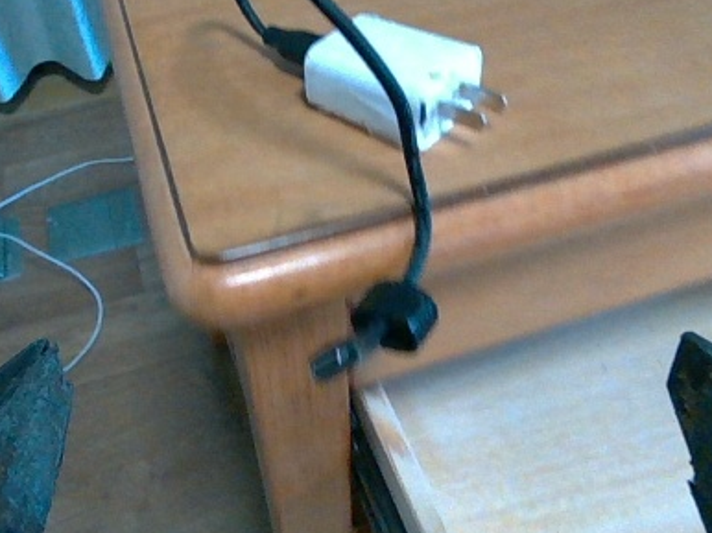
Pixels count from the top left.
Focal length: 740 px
Input: Which one is closer up, the spot at pixel <144, 113> or the spot at pixel <58, 220>?
Output: the spot at pixel <144, 113>
Input: From the spot at pixel <144, 113>, how far is the spot at pixel <109, 21>? Give it in cm.
Output: approximately 8.6 centimetres
Input: What's the straight distance from the spot at pixel <264, 342> over to the spot at pixel <639, 45>? Give it in cm.
Output: approximately 18.1 centimetres
Input: Depth to the spot at pixel <83, 397>, please. Give it in cm.
Output: approximately 78.1 centimetres
Input: Can you estimate how far the spot at pixel <83, 397> is from the spot at pixel <58, 220>? Give it in cm.
Output: approximately 29.7 centimetres
